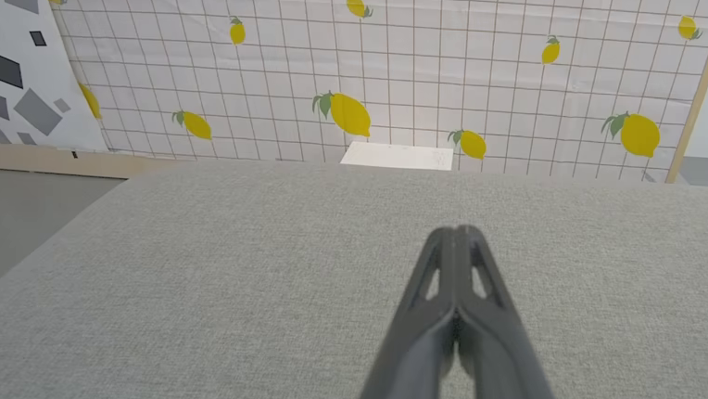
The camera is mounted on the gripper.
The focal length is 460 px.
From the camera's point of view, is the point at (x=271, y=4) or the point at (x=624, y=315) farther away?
the point at (x=271, y=4)
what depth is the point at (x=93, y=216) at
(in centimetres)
42.3 cm
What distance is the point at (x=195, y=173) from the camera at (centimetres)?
46.9 cm
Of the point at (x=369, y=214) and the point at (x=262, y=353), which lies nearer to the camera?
the point at (x=262, y=353)
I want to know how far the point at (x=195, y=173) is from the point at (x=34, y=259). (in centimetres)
14.4 cm
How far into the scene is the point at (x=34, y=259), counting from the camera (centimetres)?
38.0 cm
